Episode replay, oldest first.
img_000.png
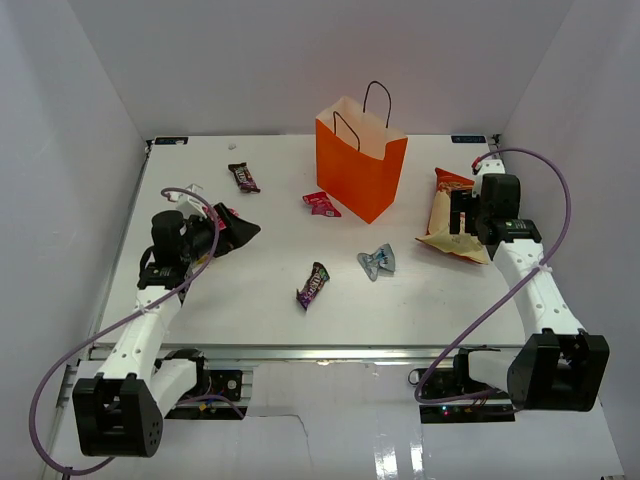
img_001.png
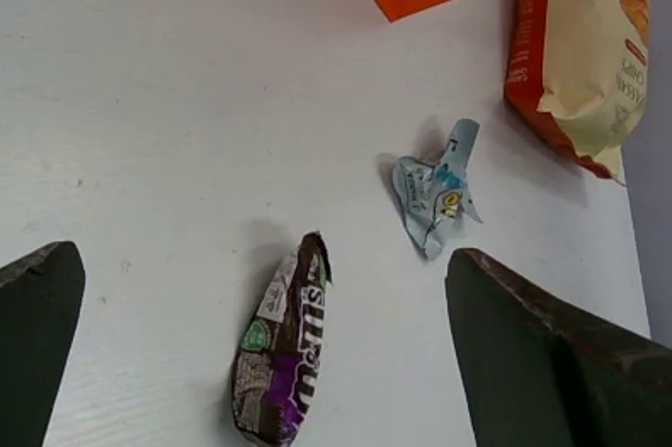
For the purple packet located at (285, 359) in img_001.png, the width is 1.7 in.
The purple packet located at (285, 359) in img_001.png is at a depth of 13.8 in.
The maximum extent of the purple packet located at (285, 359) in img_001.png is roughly 4.4 in.
